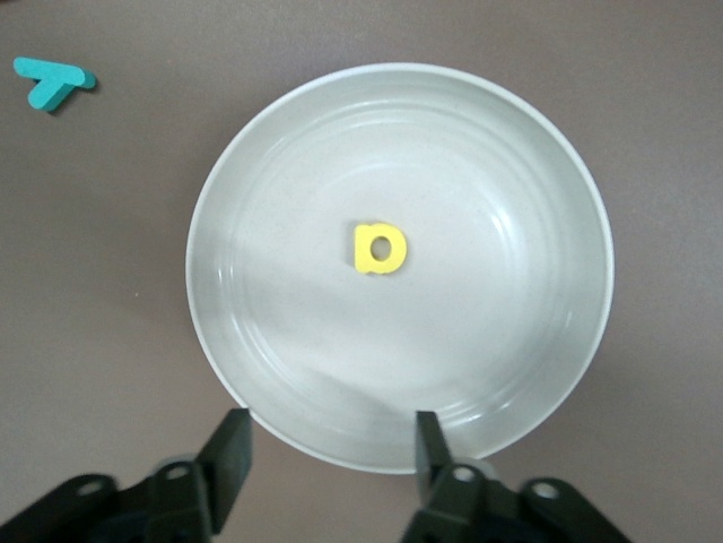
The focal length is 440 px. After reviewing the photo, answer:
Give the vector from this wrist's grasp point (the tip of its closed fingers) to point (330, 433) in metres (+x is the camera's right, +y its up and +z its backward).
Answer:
(-0.008, -0.028, -0.074)

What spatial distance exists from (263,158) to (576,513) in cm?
17.6

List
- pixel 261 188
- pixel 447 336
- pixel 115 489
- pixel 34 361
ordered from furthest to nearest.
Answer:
1. pixel 34 361
2. pixel 447 336
3. pixel 261 188
4. pixel 115 489

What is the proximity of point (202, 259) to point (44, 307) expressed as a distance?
0.115 m

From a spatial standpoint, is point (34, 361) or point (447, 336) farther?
point (34, 361)

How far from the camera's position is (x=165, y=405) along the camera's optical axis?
0.852ft

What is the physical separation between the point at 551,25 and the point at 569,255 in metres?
0.104

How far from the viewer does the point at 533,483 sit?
108mm

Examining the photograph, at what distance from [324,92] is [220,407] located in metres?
0.185

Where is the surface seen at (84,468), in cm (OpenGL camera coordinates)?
(-17.9, -12.5, -27.6)

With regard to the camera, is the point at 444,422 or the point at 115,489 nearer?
the point at 115,489

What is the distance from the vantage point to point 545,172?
0.194 metres

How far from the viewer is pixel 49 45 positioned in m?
0.212

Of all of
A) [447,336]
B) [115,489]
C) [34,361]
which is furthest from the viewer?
[34,361]

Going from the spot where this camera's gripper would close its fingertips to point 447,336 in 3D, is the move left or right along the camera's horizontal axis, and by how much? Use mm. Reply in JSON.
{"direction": "right", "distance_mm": 55}

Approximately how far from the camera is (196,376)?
25.3cm

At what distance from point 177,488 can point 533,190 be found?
0.590 feet

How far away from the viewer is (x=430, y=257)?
21.9cm

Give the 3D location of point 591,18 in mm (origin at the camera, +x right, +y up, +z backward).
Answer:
(101, 113, -193)

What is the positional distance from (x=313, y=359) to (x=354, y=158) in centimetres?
10.8

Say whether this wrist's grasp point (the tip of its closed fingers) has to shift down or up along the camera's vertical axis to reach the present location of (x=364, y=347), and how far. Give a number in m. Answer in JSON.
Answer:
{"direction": "up", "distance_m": 0.020}

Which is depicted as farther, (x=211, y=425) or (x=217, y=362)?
(x=211, y=425)

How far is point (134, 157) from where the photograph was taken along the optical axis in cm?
22.3

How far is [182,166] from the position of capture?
22.3 cm

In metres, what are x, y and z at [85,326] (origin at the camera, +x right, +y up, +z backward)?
(-0.161, -0.031, -0.250)

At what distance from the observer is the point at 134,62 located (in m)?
0.211

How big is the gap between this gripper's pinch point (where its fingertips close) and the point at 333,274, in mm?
85
